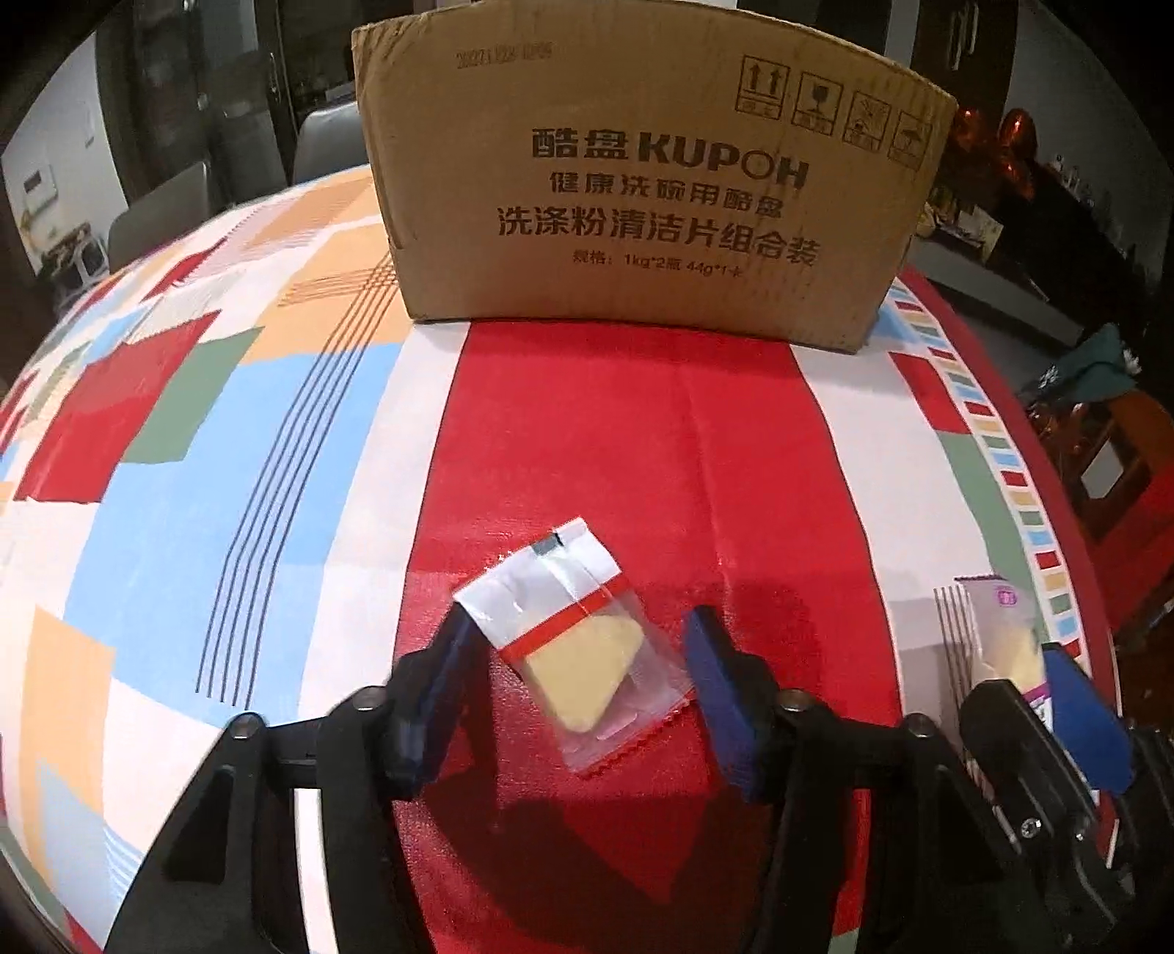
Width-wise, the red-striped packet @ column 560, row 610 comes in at 4 cm.
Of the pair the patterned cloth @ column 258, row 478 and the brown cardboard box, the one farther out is the patterned cloth.
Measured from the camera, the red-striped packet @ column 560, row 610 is 12 cm away.
